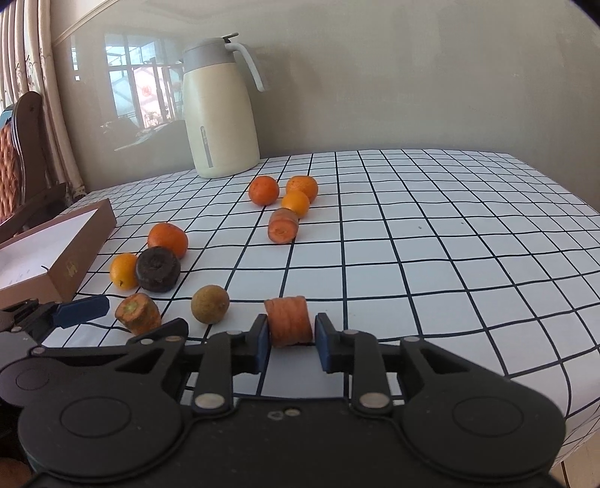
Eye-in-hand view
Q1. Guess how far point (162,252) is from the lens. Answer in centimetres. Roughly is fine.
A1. I'd say 23 cm.

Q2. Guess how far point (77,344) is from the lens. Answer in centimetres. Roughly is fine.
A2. I'd say 18 cm.

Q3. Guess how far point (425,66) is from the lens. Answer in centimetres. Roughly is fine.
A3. I'd say 44 cm.

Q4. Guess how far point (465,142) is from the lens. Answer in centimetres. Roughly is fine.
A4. I'd say 51 cm.

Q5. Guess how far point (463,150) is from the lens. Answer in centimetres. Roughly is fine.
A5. I'd say 52 cm.

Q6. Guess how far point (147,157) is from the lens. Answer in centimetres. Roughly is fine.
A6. I'd say 63 cm.

